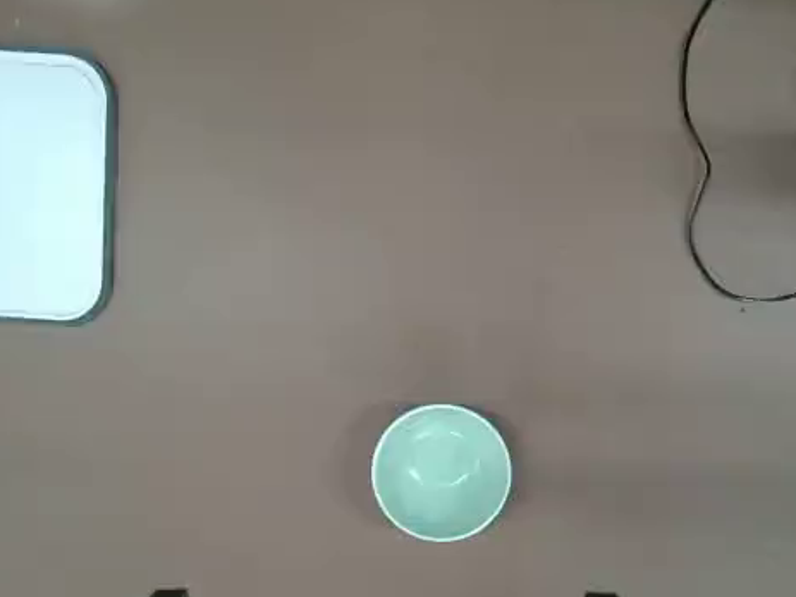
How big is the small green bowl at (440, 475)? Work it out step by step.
Actual size ≈ 12.6 cm
Edges: (372, 473), (511, 473)
Apparent size = 511 - 372 = 139 px
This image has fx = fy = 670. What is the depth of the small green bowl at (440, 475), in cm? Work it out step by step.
Depth = focal length · actual size / apparent size = 670 · 12.6 / 139 = 60.7 cm
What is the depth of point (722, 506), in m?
0.628
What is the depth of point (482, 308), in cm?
61.8
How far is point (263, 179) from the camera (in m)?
0.611
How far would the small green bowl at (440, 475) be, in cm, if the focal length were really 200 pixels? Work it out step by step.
Depth = focal length · actual size / apparent size = 200 · 12.6 / 139 = 18.1 cm
